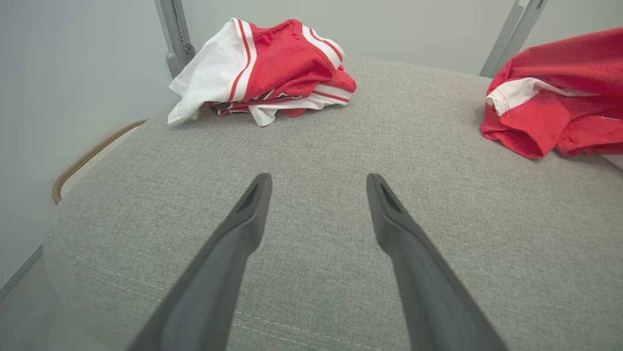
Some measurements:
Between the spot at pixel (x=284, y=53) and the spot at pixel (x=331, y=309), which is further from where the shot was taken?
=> spot at pixel (x=284, y=53)
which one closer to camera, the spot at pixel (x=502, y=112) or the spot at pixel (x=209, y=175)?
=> spot at pixel (x=209, y=175)
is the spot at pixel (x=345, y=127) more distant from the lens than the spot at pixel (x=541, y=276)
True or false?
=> True.
